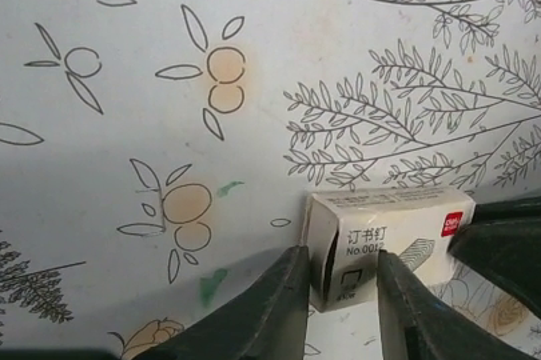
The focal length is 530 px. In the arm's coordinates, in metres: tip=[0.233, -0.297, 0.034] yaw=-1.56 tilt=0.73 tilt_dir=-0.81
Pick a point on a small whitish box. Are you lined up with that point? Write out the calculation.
Small whitish box: pixel (413, 223)
Going straight down, the gripper lands at: (342, 261)
Gap right in the picture ≈ 0.023 m
Gap up in the picture ≈ 0.007 m
Picture right, in the arm's axes = (cos(yaw), sin(yaw)) = (cos(-1.56), sin(-1.56)) = (0.011, -1.000)
Picture up, in the arm's axes = (-sin(yaw), cos(yaw)) = (1.000, 0.011)
Move = gap right × picture right + gap up × picture up = 0.023 × (0.011, -1.000) + 0.007 × (1.000, 0.011) = (0.007, -0.023) m
Goal = tip + move = (0.233, -0.297) + (0.007, -0.023) = (0.240, -0.320) m
Length of the move = √(0.007² + (-0.023)²) = 0.024 m
Lined up (within 0.02 m)? 0.024 ≥ 0.02, so no
